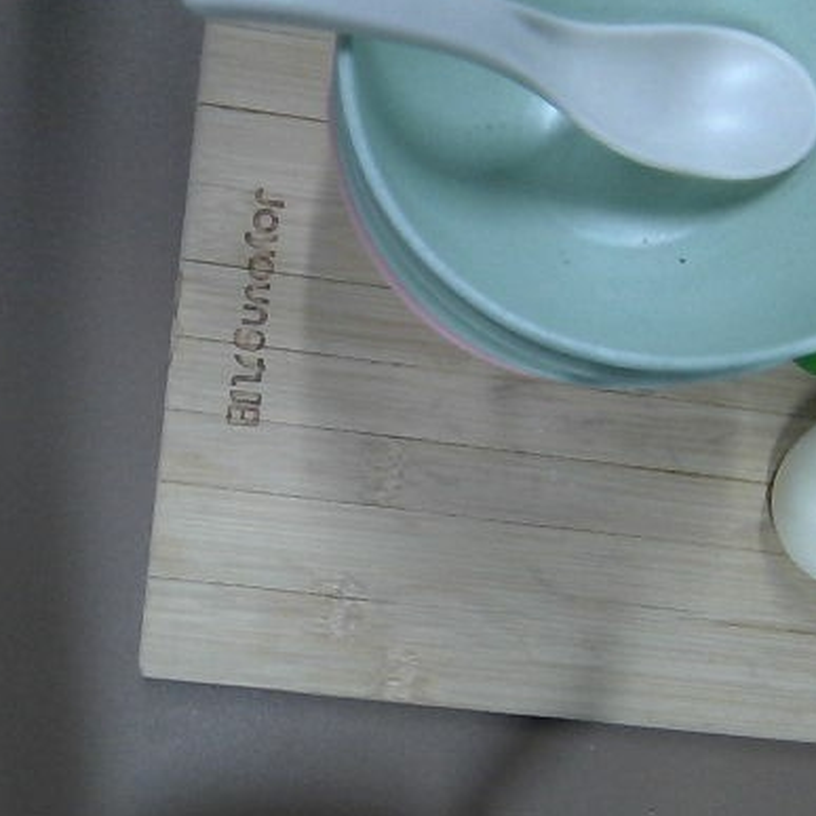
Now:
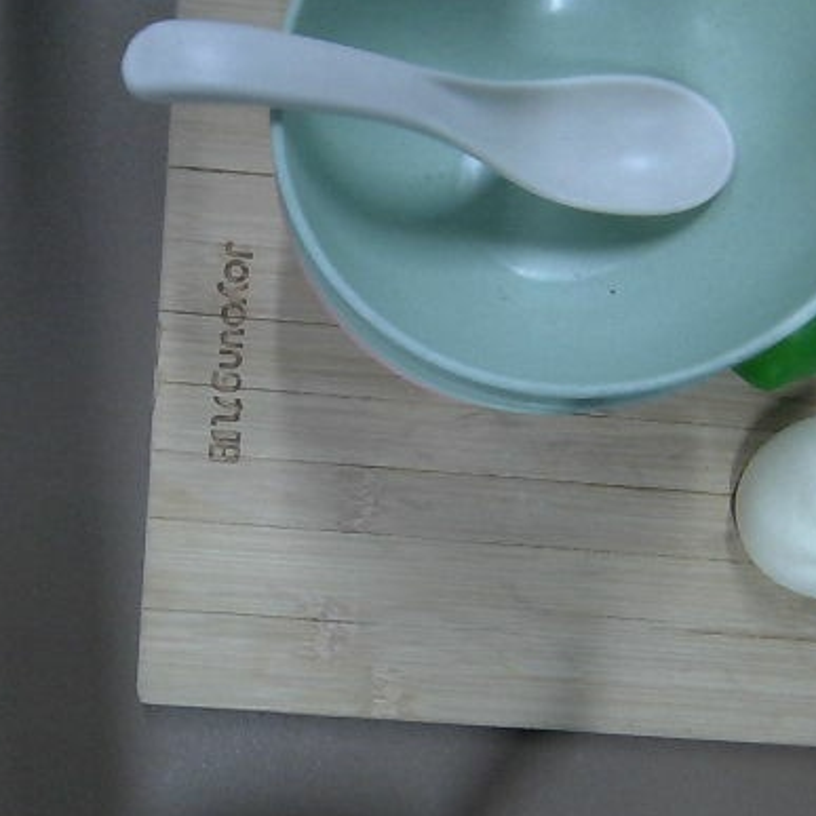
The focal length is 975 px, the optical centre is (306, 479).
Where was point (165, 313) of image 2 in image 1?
[187, 262]
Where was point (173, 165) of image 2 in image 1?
[204, 102]
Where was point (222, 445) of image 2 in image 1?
[241, 407]
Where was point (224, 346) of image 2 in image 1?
[249, 301]
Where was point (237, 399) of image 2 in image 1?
[259, 359]
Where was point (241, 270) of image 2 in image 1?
[271, 221]
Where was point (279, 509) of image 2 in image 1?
[298, 477]
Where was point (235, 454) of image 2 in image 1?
[254, 417]
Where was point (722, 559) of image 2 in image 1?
[753, 550]
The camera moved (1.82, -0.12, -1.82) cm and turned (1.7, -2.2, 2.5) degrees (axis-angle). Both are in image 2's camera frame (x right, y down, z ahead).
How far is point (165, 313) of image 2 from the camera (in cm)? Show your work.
Match in image 1: (187, 262)
Lens distortion: small
Corrected for the turn = (187, 262) rotated by (-1.7, 2.2, -2.5) degrees = (217, 298)
Parallax in x = 217 - 165 = 52 px
Pixels from centre = 217 - 306 = -89 px
Depth = (focal length * move right - pixels from centre * move ahead) / parallax = (975 * 1.82 - (-89) * (-1.82)) / 52 = (1774.5 - 161.98) / 52 = 1612.52 / 52 = 31.0 cm
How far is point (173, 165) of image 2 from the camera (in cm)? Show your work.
Match in image 1: (204, 102)
Lens distortion: small
Corrected for the turn = (204, 102) rotated by (-1.7, 2.2, -2.5) degrees = (227, 140)
Parallax in x = 227 - 173 = 54 px
Pixels from centre = 227 - 306 = -79 px
Depth = (focal length * move right - pixels from centre * move ahead) / parallax = (975 * 1.82 - (-79) * (-1.82)) / 54 = (1774.5 - 143.78) / 54 = 1630.72 / 54 = 30.2 cm
